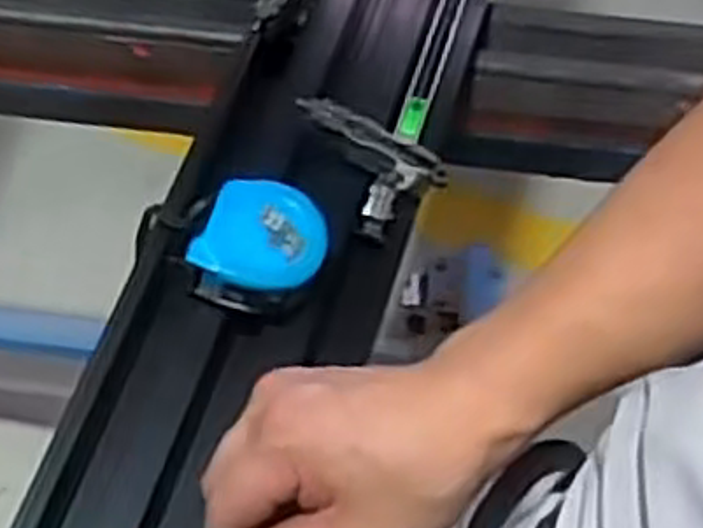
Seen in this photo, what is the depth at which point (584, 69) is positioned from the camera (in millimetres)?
786

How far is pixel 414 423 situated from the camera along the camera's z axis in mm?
467

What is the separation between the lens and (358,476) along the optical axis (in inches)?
18.06

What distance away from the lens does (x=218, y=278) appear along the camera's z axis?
23.13 inches

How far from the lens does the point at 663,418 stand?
40.9 centimetres

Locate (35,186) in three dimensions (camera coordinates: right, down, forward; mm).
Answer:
(-490, -120, 1725)

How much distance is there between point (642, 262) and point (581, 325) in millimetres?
34

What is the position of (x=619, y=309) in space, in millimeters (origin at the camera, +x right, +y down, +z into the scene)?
(102, 17, 461)

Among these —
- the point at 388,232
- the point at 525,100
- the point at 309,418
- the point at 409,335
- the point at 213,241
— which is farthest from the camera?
the point at 409,335

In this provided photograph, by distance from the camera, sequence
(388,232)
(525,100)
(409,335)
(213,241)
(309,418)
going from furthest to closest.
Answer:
1. (409,335)
2. (525,100)
3. (388,232)
4. (213,241)
5. (309,418)

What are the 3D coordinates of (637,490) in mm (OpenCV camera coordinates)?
(94, 76, 402)

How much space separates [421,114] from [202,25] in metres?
0.169

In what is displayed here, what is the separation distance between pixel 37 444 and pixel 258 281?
0.991 m

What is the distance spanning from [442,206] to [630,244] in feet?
3.387

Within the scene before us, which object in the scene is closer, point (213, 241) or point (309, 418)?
point (309, 418)

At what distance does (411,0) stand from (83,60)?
0.418 metres

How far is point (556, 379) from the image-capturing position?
468 mm

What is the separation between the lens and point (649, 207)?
0.452m

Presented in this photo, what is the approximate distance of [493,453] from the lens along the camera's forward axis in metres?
0.468

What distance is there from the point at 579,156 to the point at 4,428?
95.6 cm

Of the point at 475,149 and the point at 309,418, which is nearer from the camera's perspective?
the point at 309,418

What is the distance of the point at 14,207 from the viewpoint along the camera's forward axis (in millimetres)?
1730
